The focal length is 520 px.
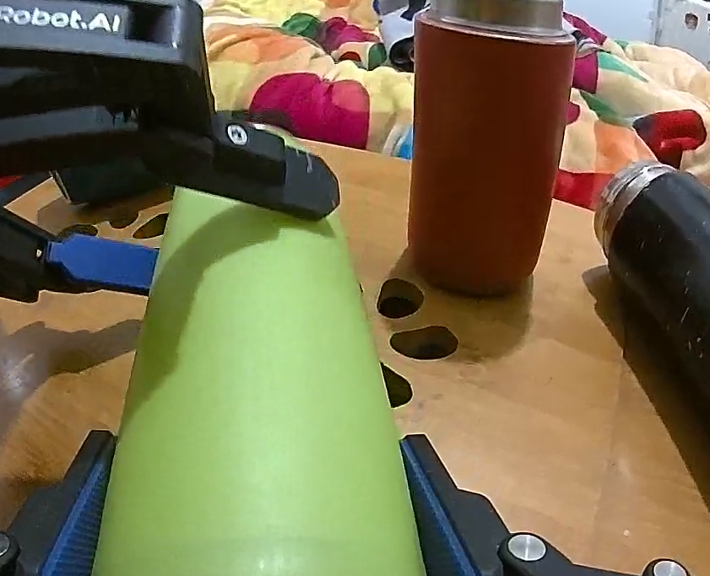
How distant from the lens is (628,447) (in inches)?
6.31

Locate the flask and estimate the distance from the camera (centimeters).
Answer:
[489, 126], 17.1 centimeters

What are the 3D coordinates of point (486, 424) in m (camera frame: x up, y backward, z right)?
(-0.045, -0.168, 0.045)

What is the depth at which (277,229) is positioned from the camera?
0.127 metres

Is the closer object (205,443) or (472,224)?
(205,443)

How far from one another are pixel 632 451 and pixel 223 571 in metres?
0.152

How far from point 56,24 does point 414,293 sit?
6.98 inches

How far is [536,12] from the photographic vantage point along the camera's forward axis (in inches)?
5.85

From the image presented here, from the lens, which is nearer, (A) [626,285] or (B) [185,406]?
(B) [185,406]

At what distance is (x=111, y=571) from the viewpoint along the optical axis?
0.068 meters

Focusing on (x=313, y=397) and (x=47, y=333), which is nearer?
(x=313, y=397)

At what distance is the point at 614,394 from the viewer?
17.8 cm

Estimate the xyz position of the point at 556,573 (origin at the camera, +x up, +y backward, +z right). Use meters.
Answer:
(-0.044, -0.070, 0.034)

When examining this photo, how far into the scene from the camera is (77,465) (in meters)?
0.089

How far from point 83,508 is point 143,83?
7.8 cm

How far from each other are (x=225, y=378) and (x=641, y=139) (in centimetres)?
54.6

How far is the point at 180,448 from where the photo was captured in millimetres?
81

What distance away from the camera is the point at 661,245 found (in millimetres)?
180
